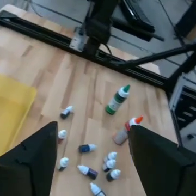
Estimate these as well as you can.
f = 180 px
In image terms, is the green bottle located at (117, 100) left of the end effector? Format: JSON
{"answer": false}
